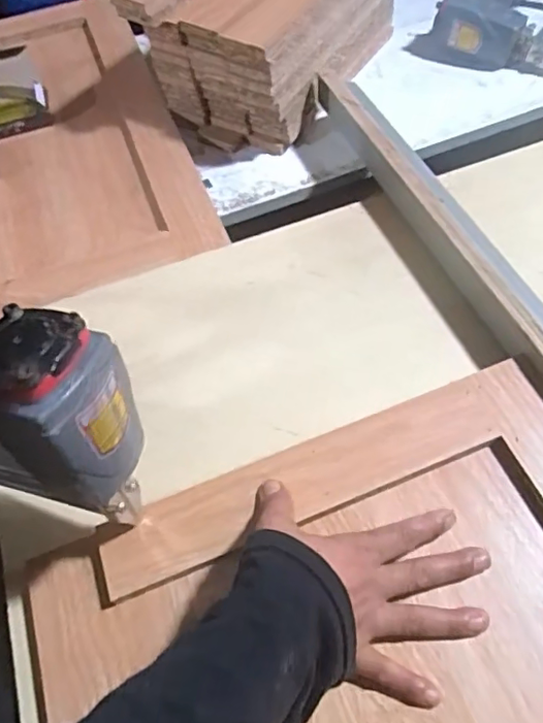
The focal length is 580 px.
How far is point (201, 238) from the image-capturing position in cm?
58.8

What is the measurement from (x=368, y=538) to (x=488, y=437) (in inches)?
4.84

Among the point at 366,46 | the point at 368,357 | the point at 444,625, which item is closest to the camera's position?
the point at 444,625

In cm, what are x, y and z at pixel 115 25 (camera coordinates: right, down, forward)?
(-21.9, -47.8, 83.5)

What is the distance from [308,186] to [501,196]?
0.210 meters

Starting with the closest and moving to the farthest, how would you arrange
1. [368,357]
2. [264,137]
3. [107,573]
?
[107,573] → [368,357] → [264,137]

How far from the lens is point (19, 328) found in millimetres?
285

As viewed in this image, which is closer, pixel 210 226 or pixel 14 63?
pixel 210 226

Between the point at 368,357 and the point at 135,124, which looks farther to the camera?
the point at 135,124

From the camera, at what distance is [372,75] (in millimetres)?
766

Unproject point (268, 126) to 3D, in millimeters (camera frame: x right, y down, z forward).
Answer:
(-1, -272, 670)

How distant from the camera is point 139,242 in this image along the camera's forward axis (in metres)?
0.600

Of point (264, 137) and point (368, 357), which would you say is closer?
point (368, 357)

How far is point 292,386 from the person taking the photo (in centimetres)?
49.3

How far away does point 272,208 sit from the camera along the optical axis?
0.658 meters

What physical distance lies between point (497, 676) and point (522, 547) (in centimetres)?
8.1

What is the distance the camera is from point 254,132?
68.8 cm

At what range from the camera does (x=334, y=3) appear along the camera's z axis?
2.143ft

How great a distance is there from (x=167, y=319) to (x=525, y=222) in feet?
1.196

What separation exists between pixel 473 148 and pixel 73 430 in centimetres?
62.6

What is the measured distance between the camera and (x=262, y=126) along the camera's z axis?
0.675 metres

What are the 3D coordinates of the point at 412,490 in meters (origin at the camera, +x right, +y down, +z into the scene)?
(0.102, 0.092, 0.413)

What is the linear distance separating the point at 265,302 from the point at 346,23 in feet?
1.256
